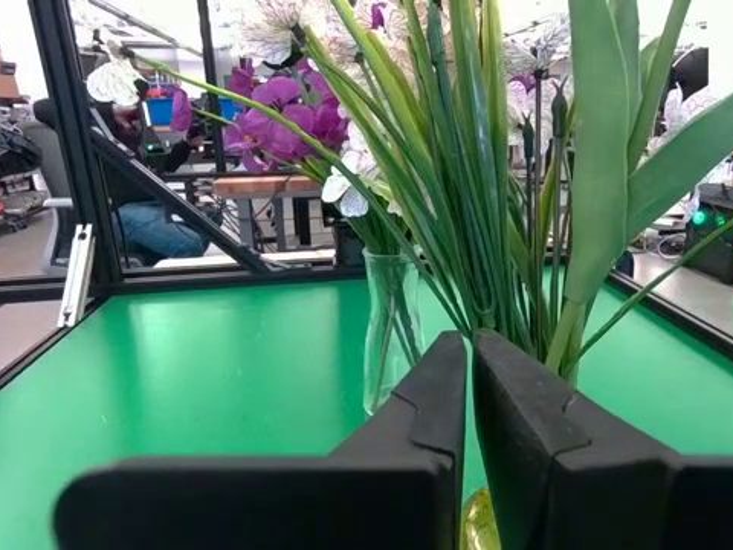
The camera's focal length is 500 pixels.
I want to know how far point 46,382 is from the camera. 52.4 cm or so.
Next: point 691,301 or point 345,350, which is closer to the camera? Point 345,350 is closer.
Nearer to camera: point 406,268, or point 724,246? That would be point 406,268.
For this image, determine the depth of point 425,359. Approximately 8.7 cm.
